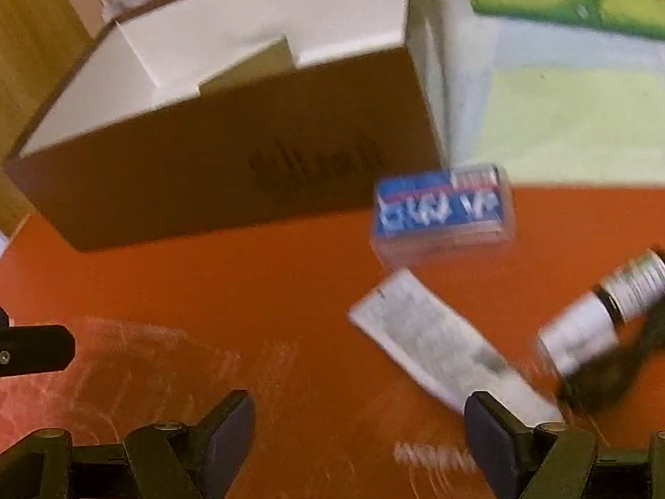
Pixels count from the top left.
(1) Can you estimate how far the small bottle at (582, 332) is from the blue label at (462, 195)? No need to be exact.
Solution: about 4 inches
(2) What is the longest measurement of the blue label at (462, 195)? No need to be exact.
Solution: about 3 inches
(3) What distance is the small bottle at (582, 332) from the camera at? No need to be exact.
Solution: about 10 inches
